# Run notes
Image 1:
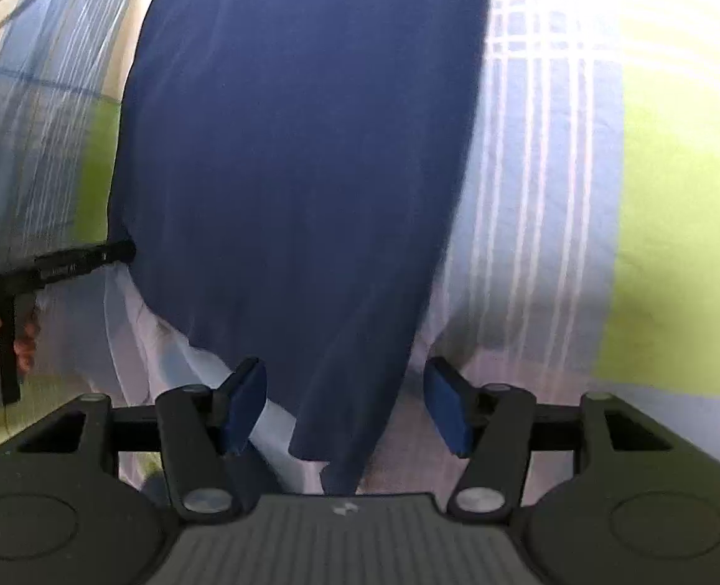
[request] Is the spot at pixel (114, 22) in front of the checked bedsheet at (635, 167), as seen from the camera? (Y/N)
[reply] N.
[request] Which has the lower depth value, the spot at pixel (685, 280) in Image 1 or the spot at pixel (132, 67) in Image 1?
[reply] The spot at pixel (685, 280) in Image 1.
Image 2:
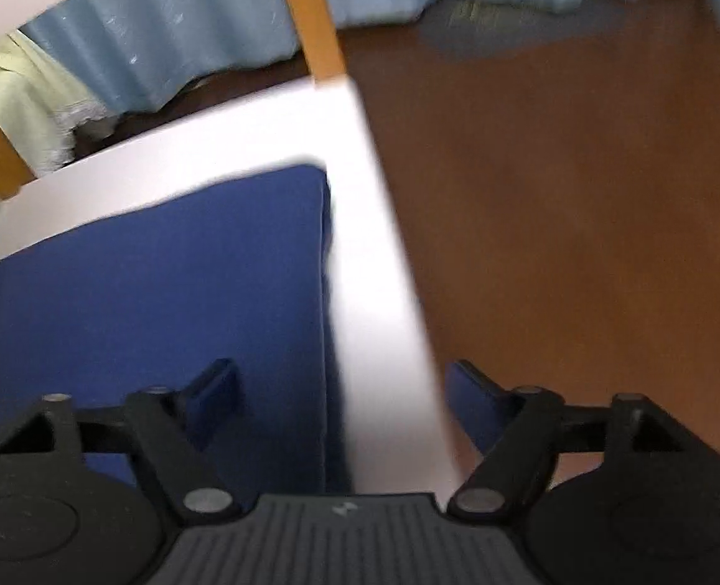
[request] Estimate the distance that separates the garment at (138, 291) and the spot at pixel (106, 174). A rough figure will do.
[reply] 17cm.
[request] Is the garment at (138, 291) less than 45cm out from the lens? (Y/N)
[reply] Y.
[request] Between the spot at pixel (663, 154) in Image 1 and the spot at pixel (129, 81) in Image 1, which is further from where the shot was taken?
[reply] The spot at pixel (129, 81) in Image 1.
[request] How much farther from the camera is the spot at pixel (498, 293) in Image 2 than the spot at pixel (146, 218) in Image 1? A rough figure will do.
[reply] 34cm.
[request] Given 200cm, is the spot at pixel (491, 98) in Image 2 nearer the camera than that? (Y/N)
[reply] Y.
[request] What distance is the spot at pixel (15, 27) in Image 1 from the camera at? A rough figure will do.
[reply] 34cm.
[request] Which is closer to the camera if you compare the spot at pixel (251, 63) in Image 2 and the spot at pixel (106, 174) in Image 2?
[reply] The spot at pixel (106, 174) in Image 2.
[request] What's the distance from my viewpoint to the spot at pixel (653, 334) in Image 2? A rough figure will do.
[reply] 59cm.
